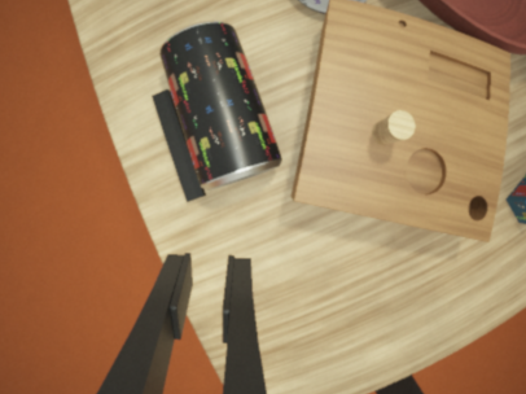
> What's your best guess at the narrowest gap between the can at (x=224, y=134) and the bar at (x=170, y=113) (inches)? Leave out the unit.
0.5
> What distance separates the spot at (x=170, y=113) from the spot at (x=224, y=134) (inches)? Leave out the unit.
3.3
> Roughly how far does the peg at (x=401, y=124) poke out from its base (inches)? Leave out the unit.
1.5
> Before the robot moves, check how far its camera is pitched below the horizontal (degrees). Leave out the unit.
86
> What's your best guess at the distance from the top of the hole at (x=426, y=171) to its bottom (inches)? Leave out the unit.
0.3
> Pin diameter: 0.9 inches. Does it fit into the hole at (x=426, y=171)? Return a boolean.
true
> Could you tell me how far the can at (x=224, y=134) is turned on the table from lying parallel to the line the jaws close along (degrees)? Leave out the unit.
69
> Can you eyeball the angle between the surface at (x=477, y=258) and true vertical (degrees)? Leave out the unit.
90
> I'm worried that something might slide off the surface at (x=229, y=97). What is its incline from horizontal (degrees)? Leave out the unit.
22
